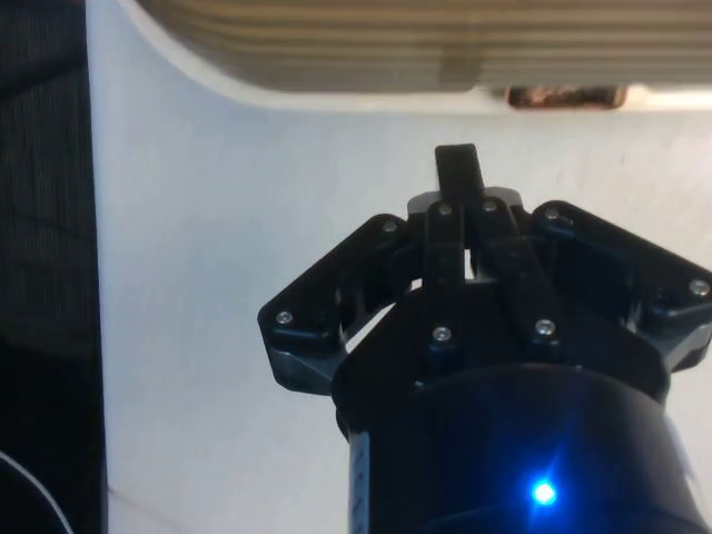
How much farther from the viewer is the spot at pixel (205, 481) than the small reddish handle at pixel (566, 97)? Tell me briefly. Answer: Looks like 12.8 inches.
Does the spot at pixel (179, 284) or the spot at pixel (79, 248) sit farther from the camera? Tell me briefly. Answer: the spot at pixel (79, 248)
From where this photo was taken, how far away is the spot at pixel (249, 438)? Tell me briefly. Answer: It's about 21.7 inches away.
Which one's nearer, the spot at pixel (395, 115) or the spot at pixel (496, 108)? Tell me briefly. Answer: The spot at pixel (496, 108), by the look of it.
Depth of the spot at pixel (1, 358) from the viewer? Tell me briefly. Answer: That's 63.2 inches.
